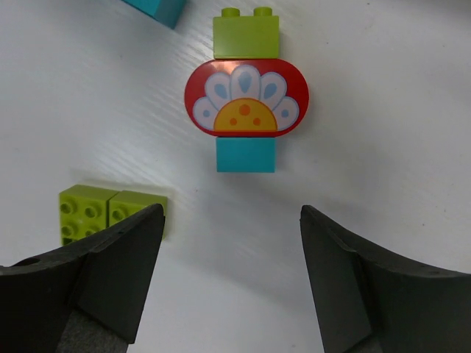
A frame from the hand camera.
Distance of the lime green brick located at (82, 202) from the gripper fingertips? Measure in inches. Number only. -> 4.0
